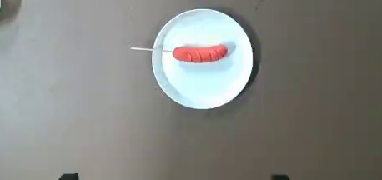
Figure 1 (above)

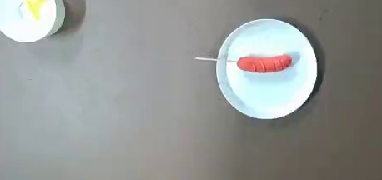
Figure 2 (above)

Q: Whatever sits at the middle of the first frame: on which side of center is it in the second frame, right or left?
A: Right.
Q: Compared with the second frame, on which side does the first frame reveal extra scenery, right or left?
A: Right.
